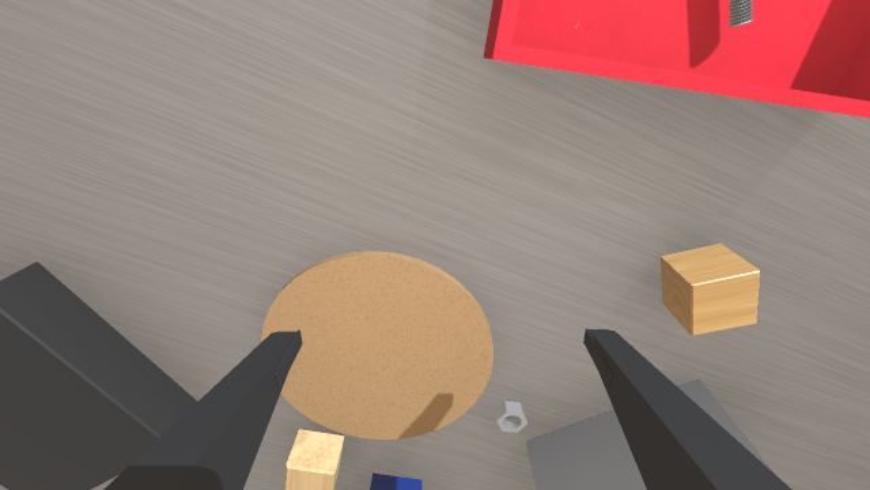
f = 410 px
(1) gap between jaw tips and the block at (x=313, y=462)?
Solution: 4.7in.
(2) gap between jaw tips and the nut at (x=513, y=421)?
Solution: 4.1in.
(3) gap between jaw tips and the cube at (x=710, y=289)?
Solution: 3.8in.
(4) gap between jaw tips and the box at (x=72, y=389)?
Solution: 6.2in.
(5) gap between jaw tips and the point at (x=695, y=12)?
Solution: 4.9in.
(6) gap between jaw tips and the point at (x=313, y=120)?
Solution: 3.4in.
